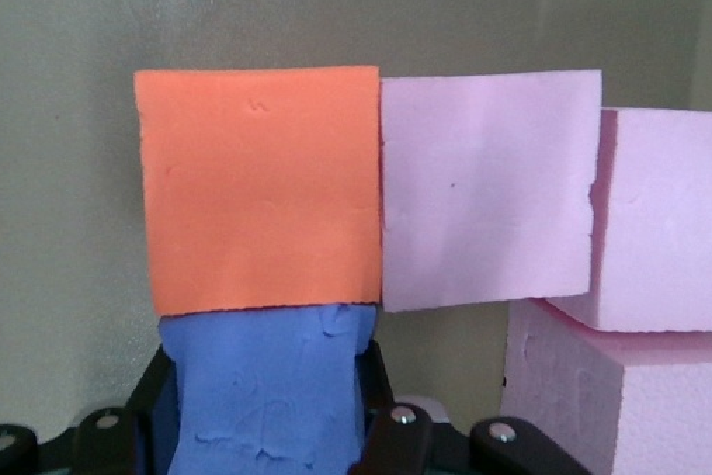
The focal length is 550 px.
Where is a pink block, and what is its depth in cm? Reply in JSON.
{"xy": [488, 155], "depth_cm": 14.1}
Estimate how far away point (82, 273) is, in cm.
19.3
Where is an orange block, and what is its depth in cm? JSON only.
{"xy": [263, 158], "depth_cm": 13.3}
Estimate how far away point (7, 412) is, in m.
0.197
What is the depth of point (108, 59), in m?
0.183
